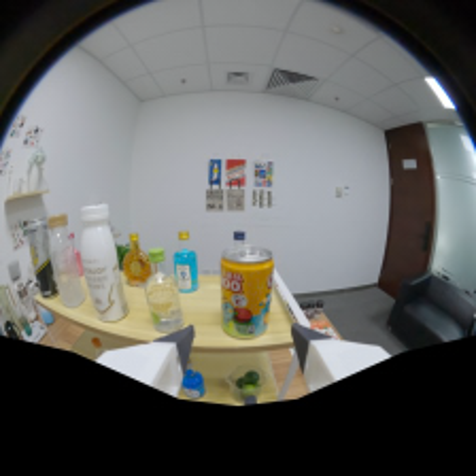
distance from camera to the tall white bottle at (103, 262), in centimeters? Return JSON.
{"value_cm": 17.0}
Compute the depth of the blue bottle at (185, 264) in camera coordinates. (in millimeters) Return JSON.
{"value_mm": 276}
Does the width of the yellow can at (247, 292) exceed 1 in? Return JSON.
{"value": true}
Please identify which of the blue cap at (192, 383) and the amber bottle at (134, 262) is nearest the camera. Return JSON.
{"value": "blue cap"}
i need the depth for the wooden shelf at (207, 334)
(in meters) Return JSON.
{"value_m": 0.191}
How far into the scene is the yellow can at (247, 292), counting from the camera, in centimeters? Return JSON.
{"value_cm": 16.9}
